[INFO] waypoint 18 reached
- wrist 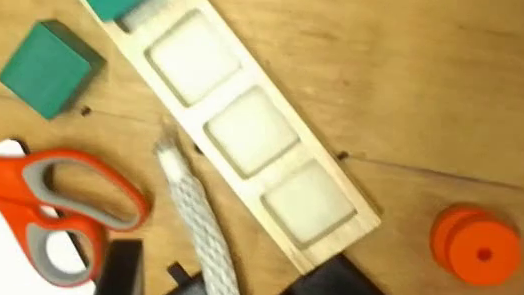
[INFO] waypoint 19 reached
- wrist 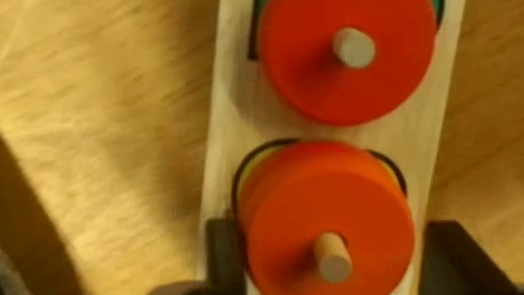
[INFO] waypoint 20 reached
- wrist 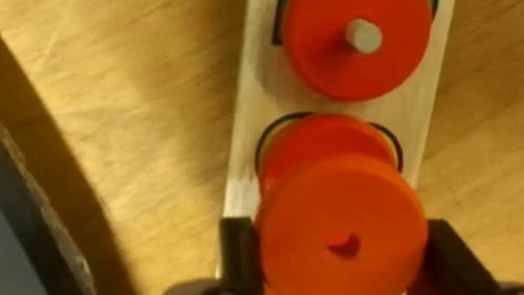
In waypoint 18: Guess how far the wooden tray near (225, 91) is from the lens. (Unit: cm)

roughly 39.7cm

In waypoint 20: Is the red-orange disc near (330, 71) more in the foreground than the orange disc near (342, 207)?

no

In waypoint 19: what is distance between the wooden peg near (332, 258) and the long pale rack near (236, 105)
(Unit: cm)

roughly 4.2cm

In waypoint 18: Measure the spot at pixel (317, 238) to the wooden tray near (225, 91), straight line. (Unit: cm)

roughly 9.7cm

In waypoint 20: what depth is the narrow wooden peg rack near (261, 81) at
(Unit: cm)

roughly 19.8cm

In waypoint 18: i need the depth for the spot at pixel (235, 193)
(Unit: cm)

roughly 41.7cm

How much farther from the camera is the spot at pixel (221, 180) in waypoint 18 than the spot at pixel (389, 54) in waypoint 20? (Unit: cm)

22.9cm

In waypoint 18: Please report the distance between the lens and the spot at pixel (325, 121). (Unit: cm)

roughly 40.2cm

